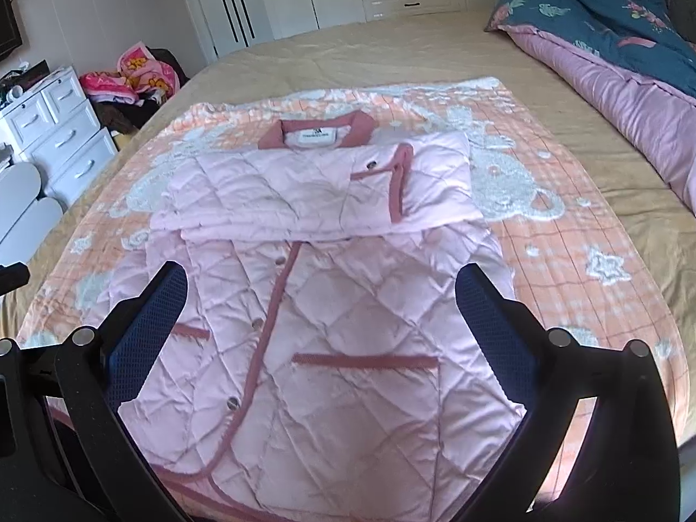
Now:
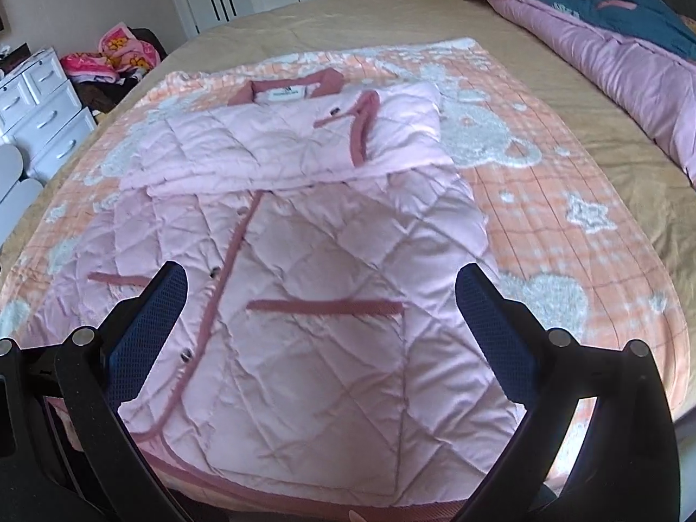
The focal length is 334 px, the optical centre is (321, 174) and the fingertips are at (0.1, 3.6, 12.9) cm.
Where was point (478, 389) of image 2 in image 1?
[503, 433]
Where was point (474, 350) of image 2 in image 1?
[501, 399]
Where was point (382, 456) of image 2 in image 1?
[419, 491]
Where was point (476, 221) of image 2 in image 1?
[504, 279]
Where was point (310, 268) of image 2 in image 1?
[352, 324]
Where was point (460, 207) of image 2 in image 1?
[491, 265]
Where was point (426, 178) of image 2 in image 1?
[459, 235]
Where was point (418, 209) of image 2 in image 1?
[452, 267]
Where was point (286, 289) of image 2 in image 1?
[329, 344]
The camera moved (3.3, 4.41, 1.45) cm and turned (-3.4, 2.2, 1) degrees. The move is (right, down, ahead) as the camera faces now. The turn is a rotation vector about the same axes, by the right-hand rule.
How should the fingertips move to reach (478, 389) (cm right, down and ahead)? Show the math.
Match in image 1: (503, 433)
Lens distortion: too large to triangulate
Depth by eye ≈ 17.8 cm
Right of the camera ≈ 10.9 cm
Down from the camera ≈ 15.1 cm
Offset = (right, down, depth) − fingertips = (10.9, 15.1, 17.8) − (0.1, 3.6, 12.9) = (10.8, 11.5, 4.9) cm
Would the fingertips close on that exact spot? no
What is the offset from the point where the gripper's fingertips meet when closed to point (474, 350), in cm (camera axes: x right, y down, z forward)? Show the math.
Match in image 1: (501, 399)
Lens distortion: too large to triangulate
Depth by eye ≈ 20.3 cm
Right of the camera ≈ 11.3 cm
Down from the camera ≈ 13.0 cm
Offset = (right, down, depth) − fingertips = (11.3, 13.0, 20.3) − (0.1, 3.6, 12.9) = (11.2, 9.4, 7.4) cm
Would the fingertips close on that exact spot? no
